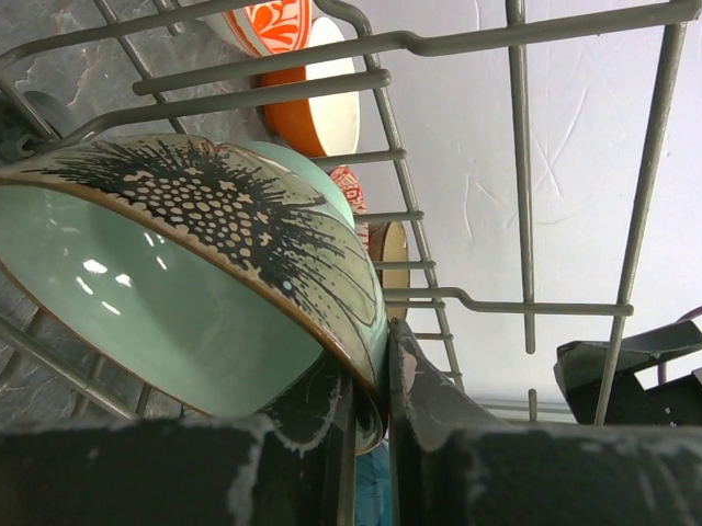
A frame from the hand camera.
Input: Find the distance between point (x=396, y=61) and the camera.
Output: about 529 mm
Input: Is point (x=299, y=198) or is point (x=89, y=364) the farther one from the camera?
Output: point (x=89, y=364)
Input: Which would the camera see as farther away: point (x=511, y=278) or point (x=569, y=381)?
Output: point (x=511, y=278)
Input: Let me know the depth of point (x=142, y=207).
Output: about 90 mm
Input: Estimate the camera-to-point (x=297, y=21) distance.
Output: about 331 mm
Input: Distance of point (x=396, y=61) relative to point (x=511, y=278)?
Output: about 348 mm
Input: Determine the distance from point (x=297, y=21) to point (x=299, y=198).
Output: about 265 mm
